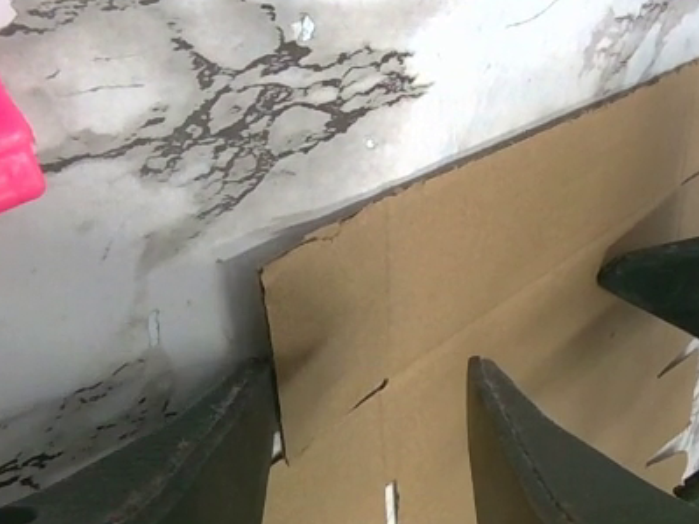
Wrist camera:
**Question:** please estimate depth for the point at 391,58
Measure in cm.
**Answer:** 15.8 centimetres

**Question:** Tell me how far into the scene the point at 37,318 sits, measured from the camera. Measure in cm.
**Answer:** 11.7 centimetres

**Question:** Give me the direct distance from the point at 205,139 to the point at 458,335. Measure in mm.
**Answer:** 98 millimetres

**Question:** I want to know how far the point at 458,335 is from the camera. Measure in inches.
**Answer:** 8.0 inches

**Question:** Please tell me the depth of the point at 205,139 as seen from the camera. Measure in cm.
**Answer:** 13.0 centimetres

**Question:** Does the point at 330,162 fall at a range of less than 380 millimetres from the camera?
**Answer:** Yes

